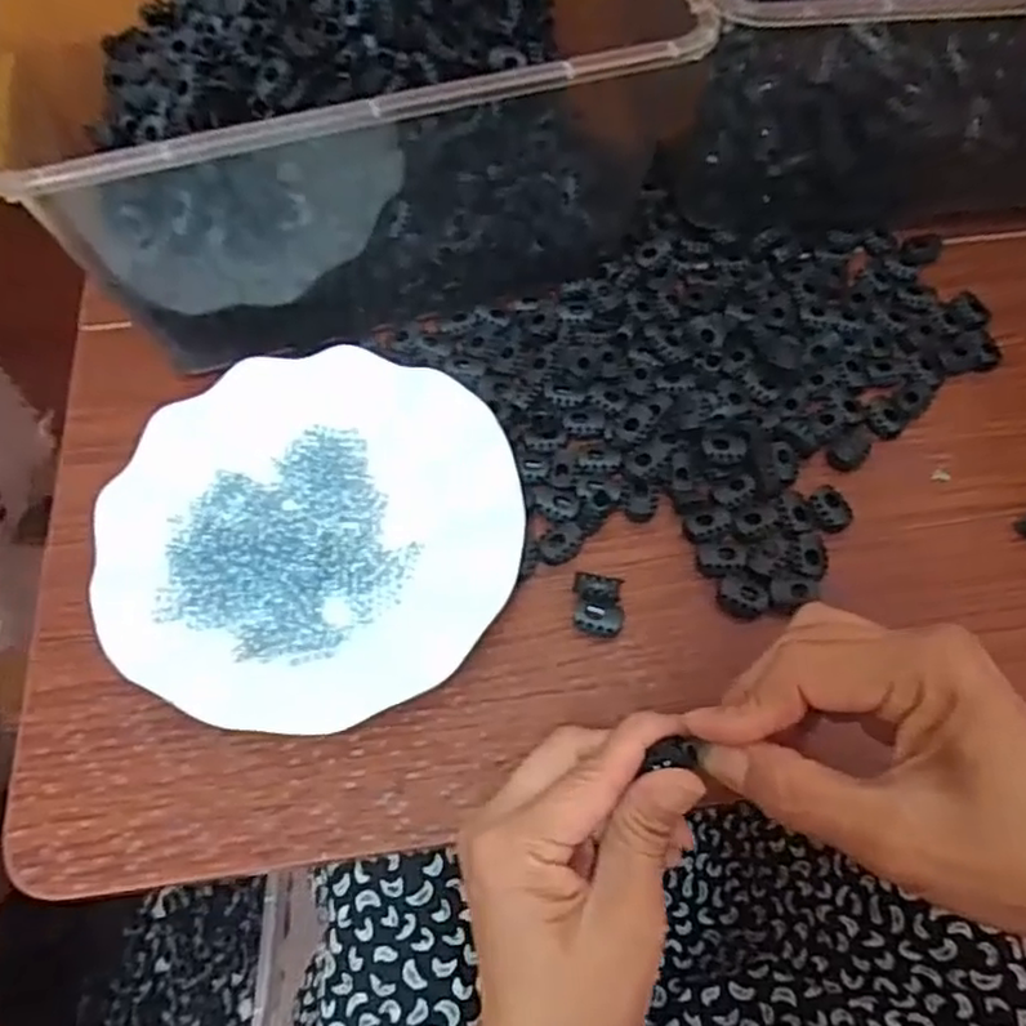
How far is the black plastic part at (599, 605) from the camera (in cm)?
36.4
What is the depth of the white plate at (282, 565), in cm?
37.0
